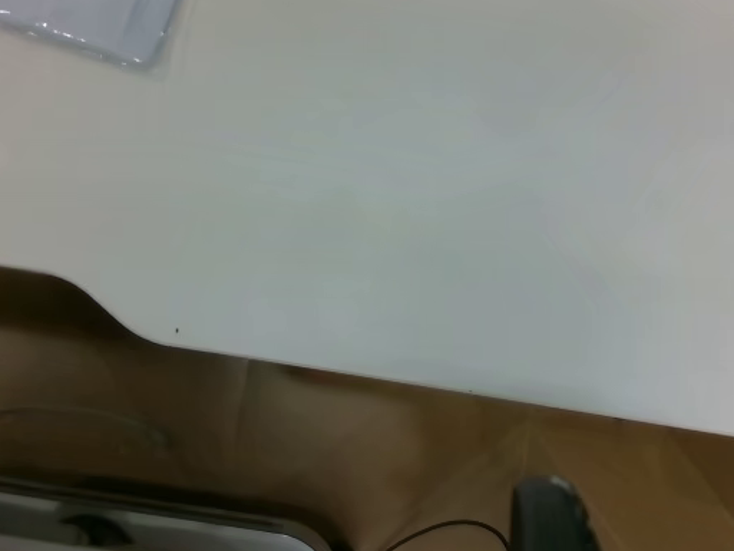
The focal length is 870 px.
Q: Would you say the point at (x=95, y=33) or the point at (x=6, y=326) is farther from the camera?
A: The point at (x=6, y=326) is more distant.
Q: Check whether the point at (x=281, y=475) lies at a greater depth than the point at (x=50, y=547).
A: yes
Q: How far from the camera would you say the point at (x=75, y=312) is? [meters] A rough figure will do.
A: About 1.3 m.
